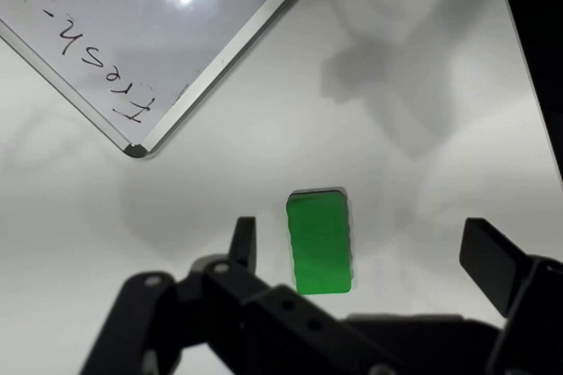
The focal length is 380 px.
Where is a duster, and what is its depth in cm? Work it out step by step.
Pixel: (320, 242)
Edge pixels: (316, 189), (324, 293)
Apparent size = √((324 − 316)² + (293 − 189)²) = 104 px
True size ≈ 10.8 cm
Depth = focal length × true size ÷ apparent size = 380 × 10.8 ÷ 104 = 39.5 cm
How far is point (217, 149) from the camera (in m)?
0.370
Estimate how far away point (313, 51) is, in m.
0.335
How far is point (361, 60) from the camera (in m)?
0.333
